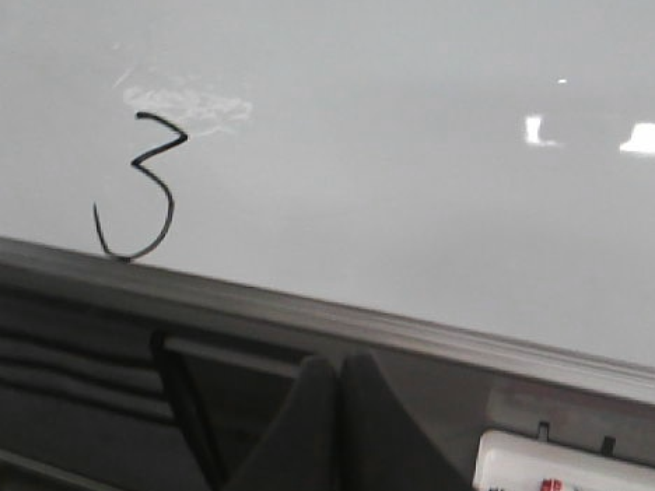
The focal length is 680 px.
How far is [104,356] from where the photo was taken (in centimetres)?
57.3

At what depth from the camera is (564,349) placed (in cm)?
34.2

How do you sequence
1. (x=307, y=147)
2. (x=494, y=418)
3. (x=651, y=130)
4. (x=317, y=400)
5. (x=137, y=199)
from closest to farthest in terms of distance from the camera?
(x=317, y=400)
(x=651, y=130)
(x=307, y=147)
(x=137, y=199)
(x=494, y=418)

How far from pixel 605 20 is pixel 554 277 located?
123 mm

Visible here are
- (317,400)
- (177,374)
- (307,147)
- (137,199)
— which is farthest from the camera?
(177,374)

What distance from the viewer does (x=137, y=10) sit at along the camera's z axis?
39.7cm

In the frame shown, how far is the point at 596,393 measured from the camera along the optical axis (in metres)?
0.339

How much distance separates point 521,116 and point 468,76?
0.033 m

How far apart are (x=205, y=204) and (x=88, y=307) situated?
0.190m

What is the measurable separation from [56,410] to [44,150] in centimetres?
33.8

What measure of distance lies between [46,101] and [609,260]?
341 millimetres

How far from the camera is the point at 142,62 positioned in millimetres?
402

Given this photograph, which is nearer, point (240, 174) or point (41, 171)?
point (240, 174)

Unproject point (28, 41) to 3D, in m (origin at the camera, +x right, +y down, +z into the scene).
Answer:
(-0.186, -0.127, 0.428)

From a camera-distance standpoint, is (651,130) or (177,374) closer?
(651,130)

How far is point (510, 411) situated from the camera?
45.4 centimetres

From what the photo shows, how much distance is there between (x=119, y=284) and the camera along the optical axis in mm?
428

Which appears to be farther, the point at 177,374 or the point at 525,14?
the point at 177,374

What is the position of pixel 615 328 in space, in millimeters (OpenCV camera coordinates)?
(139, 40, 332)

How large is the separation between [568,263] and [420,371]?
100 mm

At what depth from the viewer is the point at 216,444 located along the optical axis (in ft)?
2.154

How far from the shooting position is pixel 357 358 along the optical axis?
0.364ft

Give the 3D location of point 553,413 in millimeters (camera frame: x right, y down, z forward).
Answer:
(144, 106, 439)
